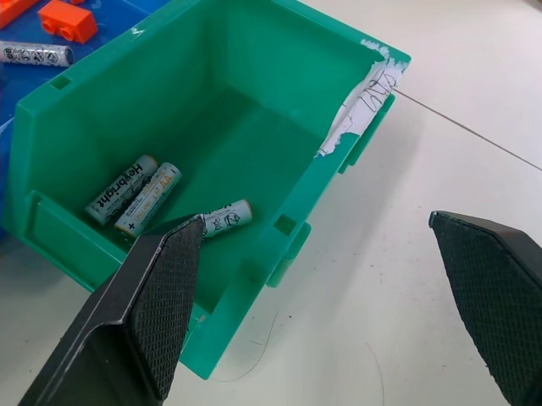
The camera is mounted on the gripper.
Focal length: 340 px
From where the picture was taken, point [350, 38] is about 8 in away.
The z-distance from the camera to point [342, 160] is 6 in.
The depth of point [479, 346] is 3 in.
Looking at point [233, 73] and point [383, 277], the one further back is point [233, 73].
Along the camera's viewing axis, point [451, 143] is 11 in out.
The estimated depth of point [322, 333] from the camera is 8 in.
